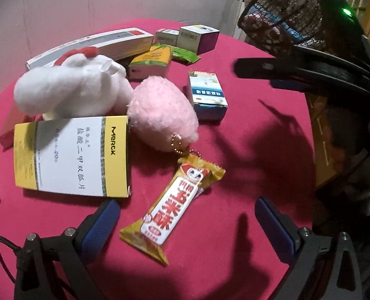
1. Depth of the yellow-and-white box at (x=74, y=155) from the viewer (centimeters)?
Roughly 9.9 cm
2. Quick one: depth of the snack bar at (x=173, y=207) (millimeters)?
Roughly 105 mm
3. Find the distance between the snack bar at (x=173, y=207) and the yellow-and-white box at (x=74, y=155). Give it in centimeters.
Roughly 8.2 cm
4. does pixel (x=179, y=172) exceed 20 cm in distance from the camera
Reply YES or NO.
NO
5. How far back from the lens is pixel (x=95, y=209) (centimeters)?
Roughly 11.0 cm
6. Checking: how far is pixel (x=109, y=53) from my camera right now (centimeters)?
Roughly 15.4 cm
